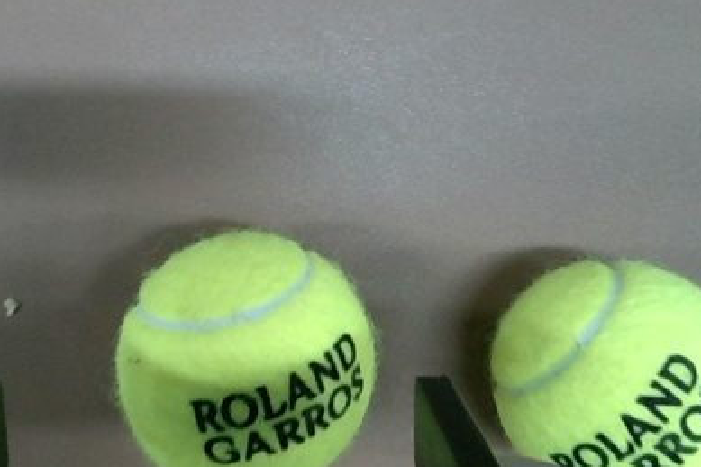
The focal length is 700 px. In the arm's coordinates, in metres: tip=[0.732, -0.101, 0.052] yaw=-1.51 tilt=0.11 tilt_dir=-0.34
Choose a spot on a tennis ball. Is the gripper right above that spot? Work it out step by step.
Tennis ball: pixel (245, 350)
Spot straight below the gripper: (210, 395)
Error right in the picture: about 0.008 m
Error up in the picture: about 0.012 m
Picture right, in the arm's axes = (cos(yaw), sin(yaw)) = (cos(-1.51), sin(-1.51)) = (0.061, -0.998)
Picture up, in the arm's axes = (-sin(yaw), cos(yaw)) = (0.998, 0.061)
Move = error right * picture right + error up * picture up = 0.008 * (0.061, -0.998) + 0.012 * (0.998, 0.061) = (0.012, -0.007) m
New position = tip + move = (0.732, -0.101) + (0.012, -0.007) = (0.744, -0.108) m
Distance to move = sqrt(0.012^2 + (-0.007)^2) = 0.014 m
Lined up (within 0.02 m)? 0.014 < 0.02, so yes
